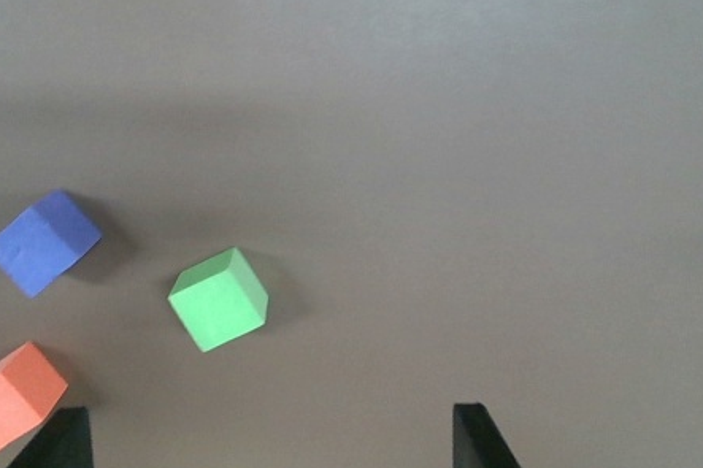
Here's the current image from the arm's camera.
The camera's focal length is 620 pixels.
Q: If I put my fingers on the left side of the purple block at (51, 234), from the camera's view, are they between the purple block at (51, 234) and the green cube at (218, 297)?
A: no
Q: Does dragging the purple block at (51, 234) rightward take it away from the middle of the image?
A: no
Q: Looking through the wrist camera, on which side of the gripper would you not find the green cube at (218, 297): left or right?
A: right
